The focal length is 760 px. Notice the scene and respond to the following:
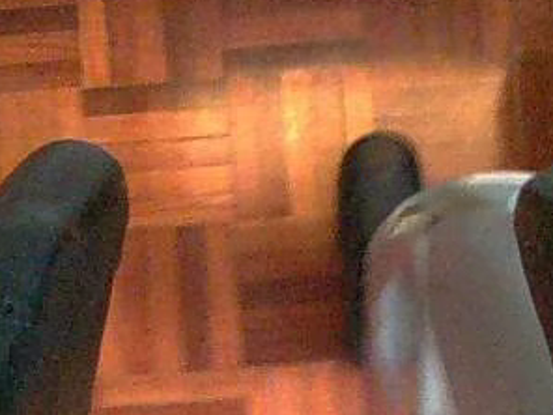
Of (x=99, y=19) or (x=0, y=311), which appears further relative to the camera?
(x=99, y=19)

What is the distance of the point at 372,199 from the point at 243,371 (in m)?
0.185

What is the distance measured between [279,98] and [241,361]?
0.226 m

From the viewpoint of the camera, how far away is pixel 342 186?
2.094 ft

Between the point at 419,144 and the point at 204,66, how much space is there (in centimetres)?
19.5

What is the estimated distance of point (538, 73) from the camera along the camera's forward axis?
638mm

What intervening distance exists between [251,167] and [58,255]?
0.575 metres

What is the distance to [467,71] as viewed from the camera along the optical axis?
638 mm

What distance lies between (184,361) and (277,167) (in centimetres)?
18.3

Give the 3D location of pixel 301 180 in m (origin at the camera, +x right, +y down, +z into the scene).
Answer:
(0.020, -0.023, 0.645)

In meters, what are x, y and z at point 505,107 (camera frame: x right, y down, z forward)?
(0.193, -0.085, 0.639)

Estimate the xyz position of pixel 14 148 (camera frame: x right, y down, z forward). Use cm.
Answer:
(-22.7, -5.1, 64.9)

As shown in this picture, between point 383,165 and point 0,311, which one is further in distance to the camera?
point 383,165

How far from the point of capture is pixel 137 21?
2.102 feet

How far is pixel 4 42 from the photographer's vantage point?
644mm

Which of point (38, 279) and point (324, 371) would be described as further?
point (324, 371)

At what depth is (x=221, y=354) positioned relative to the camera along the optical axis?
0.654 m

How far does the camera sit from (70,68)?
0.644 meters

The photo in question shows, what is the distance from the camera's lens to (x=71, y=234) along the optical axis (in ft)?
0.251

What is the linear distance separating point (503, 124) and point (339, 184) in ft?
0.487

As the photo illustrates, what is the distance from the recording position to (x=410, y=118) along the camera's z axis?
641 millimetres
